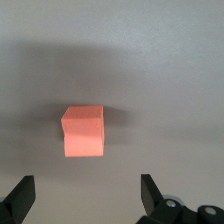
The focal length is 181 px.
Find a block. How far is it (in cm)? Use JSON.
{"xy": [83, 131], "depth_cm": 26.9}
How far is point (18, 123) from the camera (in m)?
0.336
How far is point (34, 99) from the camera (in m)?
0.319
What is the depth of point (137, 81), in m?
0.301
